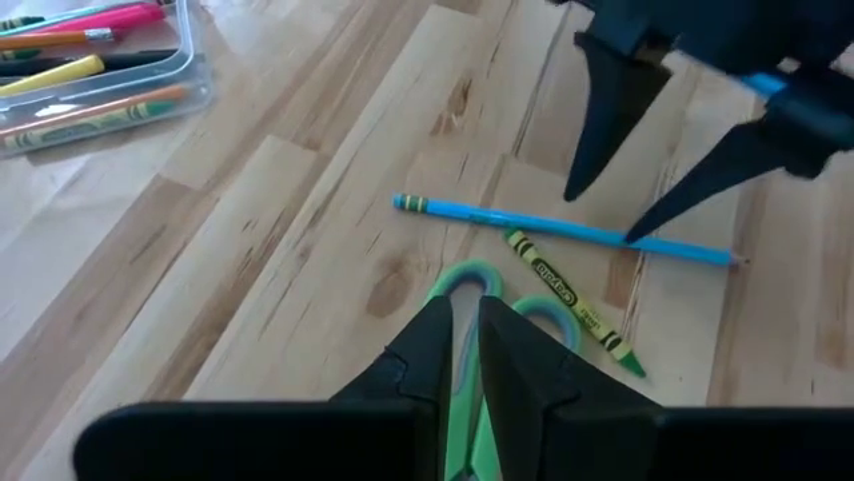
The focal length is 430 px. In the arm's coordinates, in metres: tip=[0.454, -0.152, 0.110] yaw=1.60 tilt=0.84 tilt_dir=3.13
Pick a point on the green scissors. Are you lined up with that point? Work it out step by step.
Green scissors: pixel (473, 452)
Where the gripper would land, going straight down: (443, 389)
Gap right in the image ≈ 0.012 m
Gap up in the image ≈ -0.026 m
Image right, in the arm's axes = (cos(yaw), sin(yaw)) = (cos(1.60), sin(1.60)) = (-0.029, 1.000)
Image up, in the arm's axes = (-sin(yaw), cos(yaw)) = (-1.000, -0.029)
Move = gap right · image right + gap up · image up = 0.012 · (-0.029, 1.000) + (-0.026) · (-1.000, -0.029) = (0.026, 0.013) m
Target = tip + move = (0.454, -0.152) + (0.026, 0.013) = (0.480, -0.139) m
Distance to move = √(0.026² + 0.013²) = 0.029 m
Lined up (within 0.02 m)? 0.029 ≥ 0.02, so no
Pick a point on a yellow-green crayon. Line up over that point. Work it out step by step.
Yellow-green crayon: pixel (521, 242)
Where the gripper would land, going straight down: (443, 389)
Gap right in the image ≈ 0.040 m
Gap up in the image ≈ 0.071 m
Image right, in the arm's axes = (cos(yaw), sin(yaw)) = (cos(1.60), sin(1.60)) = (-0.029, 1.000)
Image up, in the arm's axes = (-sin(yaw), cos(yaw)) = (-1.000, -0.029)
Move = gap right · image right + gap up · image up = 0.040 · (-0.029, 1.000) + 0.071 · (-1.000, -0.029) = (-0.072, 0.038) m
Target = tip + move = (0.454, -0.152) + (-0.072, 0.038) = (0.382, -0.114) m
Distance to move = √((-0.072)² + 0.038²) = 0.081 m
Lined up before moving (within 0.02 m)? 0.081 ≥ 0.02, so no
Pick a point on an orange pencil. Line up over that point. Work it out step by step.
Orange pencil: pixel (31, 40)
Where the gripper would land, going straight down: (443, 389)
Gap right in the image ≈ -0.261 m
Gap up in the image ≈ 0.209 m
Image right, in the arm's axes = (cos(yaw), sin(yaw)) = (cos(1.60), sin(1.60)) = (-0.029, 1.000)
Image up, in the arm's axes = (-sin(yaw), cos(yaw)) = (-1.000, -0.029)
Move = gap right · image right + gap up · image up = -0.261 · (-0.029, 1.000) + 0.209 · (-1.000, -0.029) = (-0.201, -0.267) m
Target = tip + move = (0.454, -0.152) + (-0.201, -0.267) = (0.253, -0.419) m
Distance to move = √((-0.201)² + (-0.267)²) = 0.334 m
Lined up before moving (within 0.02 m)? 0.334 ≥ 0.02, so no
